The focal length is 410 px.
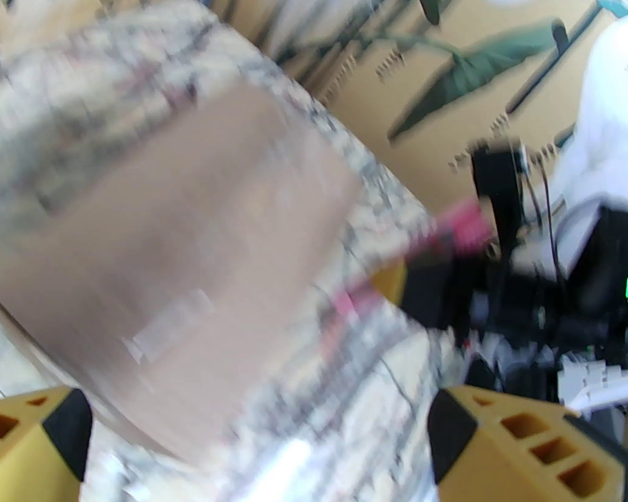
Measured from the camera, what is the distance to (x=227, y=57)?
1.762 ft

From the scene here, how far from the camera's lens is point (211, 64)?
1.679ft

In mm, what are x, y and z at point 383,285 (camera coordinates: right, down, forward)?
(51, 25, 295)

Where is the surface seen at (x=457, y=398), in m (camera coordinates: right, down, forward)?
(0.035, 0.035, 0.087)

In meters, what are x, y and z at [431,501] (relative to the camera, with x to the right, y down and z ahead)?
(0.160, 0.318, 0.418)

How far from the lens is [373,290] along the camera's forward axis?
1.038 feet

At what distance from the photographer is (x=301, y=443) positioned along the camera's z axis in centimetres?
36.3

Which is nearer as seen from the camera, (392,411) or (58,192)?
(58,192)

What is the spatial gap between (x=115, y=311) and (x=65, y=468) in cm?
9.9

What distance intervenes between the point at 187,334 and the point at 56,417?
0.345ft

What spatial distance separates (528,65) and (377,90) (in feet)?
0.840

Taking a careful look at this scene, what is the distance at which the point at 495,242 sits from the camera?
0.285m

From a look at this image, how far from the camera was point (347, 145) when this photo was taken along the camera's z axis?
0.596 meters

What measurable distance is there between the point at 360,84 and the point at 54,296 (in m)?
0.584

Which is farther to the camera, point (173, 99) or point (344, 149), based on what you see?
point (344, 149)

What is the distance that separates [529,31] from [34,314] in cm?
62.4

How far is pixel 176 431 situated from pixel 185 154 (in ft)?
0.490

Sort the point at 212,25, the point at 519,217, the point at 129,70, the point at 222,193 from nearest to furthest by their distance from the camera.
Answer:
the point at 222,193, the point at 519,217, the point at 129,70, the point at 212,25

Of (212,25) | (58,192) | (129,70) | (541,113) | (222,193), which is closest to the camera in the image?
(222,193)

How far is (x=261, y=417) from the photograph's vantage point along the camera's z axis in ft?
1.158

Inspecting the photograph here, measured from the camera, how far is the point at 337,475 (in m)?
0.367

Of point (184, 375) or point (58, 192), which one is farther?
point (58, 192)

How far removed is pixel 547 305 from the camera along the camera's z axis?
9.92 inches
